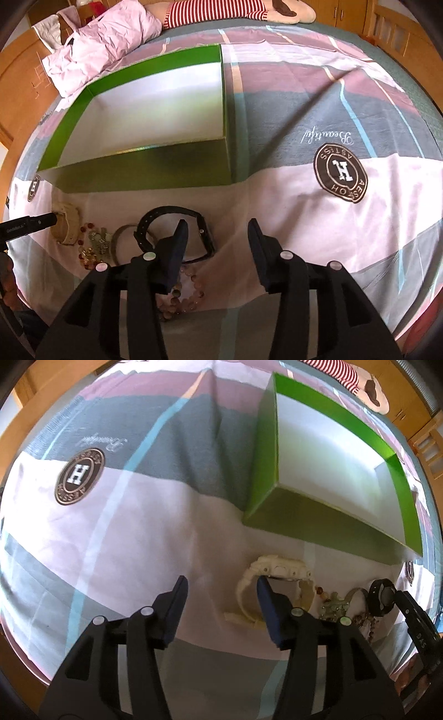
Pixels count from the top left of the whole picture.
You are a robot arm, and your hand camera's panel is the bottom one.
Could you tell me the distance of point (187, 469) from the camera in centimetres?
15.9

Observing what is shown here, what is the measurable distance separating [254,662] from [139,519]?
0.169 m

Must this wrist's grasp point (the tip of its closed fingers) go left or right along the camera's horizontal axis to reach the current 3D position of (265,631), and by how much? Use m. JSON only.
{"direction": "right", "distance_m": 0.040}

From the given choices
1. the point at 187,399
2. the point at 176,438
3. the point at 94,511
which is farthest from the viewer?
the point at 187,399

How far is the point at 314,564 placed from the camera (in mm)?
155

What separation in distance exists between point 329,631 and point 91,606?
0.603 feet

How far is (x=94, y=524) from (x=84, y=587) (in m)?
0.063

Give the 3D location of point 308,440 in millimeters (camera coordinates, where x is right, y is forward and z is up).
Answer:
(130, 203, 144)

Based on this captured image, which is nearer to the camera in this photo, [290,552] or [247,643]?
[247,643]

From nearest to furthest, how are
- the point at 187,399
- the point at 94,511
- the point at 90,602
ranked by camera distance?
1. the point at 90,602
2. the point at 94,511
3. the point at 187,399

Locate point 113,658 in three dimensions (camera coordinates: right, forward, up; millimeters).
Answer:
(-49, 51, -56)

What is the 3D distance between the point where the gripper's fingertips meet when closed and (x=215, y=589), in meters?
0.012

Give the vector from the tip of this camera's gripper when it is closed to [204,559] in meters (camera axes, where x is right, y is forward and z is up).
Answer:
(-0.013, 0.011, 0.015)

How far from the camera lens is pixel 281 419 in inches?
8.12

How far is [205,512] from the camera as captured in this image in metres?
0.151

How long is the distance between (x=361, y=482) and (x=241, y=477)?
0.223 m

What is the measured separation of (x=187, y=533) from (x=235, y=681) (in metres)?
0.148

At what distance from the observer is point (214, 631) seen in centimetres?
12.8

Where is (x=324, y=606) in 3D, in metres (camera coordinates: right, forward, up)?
(0.109, 0.145, -0.075)

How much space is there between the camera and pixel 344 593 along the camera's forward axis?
0.152 m

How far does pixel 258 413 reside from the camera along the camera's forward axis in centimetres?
19.2

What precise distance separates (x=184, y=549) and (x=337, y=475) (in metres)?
0.228

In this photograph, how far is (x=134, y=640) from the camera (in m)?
0.052

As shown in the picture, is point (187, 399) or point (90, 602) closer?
point (90, 602)

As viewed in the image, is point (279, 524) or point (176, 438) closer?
point (279, 524)

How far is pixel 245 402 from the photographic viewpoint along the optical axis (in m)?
0.207

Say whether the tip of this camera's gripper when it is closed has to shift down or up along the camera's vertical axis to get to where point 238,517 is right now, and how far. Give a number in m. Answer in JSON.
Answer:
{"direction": "up", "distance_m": 0.052}
